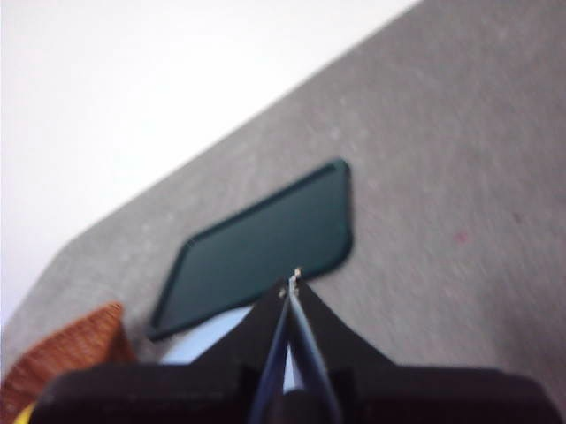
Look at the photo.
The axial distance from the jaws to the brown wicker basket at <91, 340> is 0.256 metres.
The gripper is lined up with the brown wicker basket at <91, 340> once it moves 0.219 metres left and 0.221 metres down.
